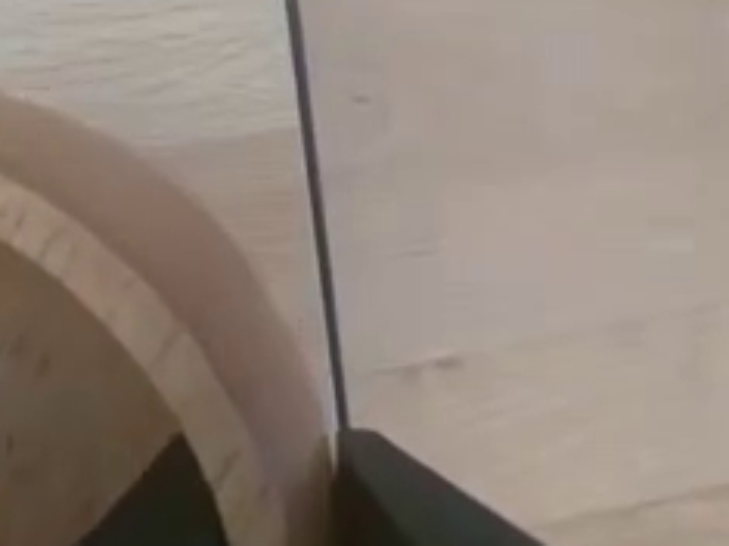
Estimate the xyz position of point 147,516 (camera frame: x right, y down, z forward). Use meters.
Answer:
(-0.017, 0.019, 0.075)

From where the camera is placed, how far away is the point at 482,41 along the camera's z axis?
0.234 metres

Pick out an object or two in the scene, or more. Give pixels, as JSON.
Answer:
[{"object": "thin shelf wire", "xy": [296, 48]}]

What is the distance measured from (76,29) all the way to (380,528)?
0.117 metres

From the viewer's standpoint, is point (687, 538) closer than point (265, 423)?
No

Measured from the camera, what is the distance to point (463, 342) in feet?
0.803

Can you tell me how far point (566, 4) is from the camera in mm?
239

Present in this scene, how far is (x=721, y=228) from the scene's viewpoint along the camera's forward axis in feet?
0.858

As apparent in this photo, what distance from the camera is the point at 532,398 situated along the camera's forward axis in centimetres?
25.3

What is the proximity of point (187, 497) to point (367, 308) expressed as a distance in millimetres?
157

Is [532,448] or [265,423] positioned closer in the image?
[265,423]

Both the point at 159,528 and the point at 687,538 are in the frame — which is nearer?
the point at 159,528

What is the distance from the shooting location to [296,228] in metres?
0.220

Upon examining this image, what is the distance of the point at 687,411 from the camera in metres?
0.268

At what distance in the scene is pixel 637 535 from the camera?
10.63 inches

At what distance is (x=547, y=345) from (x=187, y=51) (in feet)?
0.368

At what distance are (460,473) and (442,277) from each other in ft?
0.160

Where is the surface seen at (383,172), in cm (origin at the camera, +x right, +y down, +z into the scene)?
(0.3, -2.3, 23.1)
